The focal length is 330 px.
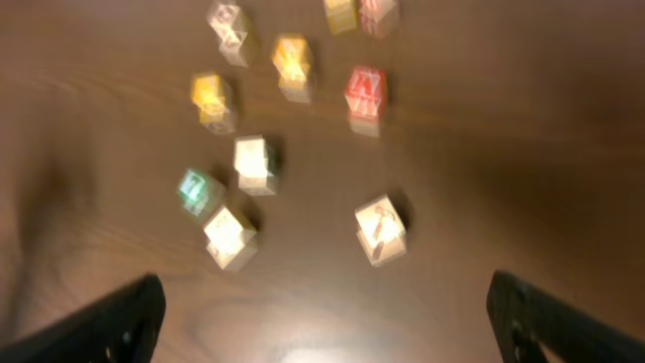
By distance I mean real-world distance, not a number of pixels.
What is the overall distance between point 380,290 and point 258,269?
116mm

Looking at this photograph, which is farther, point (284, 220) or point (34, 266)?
point (34, 266)

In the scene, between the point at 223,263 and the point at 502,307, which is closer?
the point at 502,307

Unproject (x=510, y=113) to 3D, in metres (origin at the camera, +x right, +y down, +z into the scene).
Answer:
(0.166, -0.058, 0.282)

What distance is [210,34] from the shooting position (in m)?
0.407

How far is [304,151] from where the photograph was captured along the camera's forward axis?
12.94 inches

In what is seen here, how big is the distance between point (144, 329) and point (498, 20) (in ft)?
1.184

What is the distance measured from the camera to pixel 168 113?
1.293 feet

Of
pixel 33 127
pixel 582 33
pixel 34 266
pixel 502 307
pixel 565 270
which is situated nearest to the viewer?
pixel 502 307

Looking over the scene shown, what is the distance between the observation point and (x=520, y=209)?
26.1 centimetres

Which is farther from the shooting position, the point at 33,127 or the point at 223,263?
the point at 33,127

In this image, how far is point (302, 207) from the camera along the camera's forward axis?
0.314 m

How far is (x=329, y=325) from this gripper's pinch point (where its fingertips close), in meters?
0.206

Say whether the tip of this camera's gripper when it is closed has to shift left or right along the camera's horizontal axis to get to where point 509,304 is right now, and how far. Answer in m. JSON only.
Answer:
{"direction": "right", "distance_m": 0.047}

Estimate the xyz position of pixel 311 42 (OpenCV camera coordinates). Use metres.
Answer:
(-0.008, -0.151, 0.360)

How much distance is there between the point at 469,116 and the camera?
291mm

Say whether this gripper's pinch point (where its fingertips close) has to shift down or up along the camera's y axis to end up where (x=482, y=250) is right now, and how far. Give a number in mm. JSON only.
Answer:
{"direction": "down", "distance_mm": 22}

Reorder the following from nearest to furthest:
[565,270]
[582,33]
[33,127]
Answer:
[565,270] → [582,33] → [33,127]

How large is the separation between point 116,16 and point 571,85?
1.862 ft

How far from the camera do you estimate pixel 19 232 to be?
416mm

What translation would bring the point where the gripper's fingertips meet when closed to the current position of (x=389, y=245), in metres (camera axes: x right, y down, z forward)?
(0.056, 0.018, 0.167)

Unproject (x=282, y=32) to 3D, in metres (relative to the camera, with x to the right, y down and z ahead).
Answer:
(-0.042, -0.169, 0.375)

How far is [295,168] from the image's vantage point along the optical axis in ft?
1.072

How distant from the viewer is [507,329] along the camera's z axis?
8.1 centimetres

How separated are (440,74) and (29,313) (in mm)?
525

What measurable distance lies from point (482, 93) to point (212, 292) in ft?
1.036

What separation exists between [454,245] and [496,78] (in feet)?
0.510
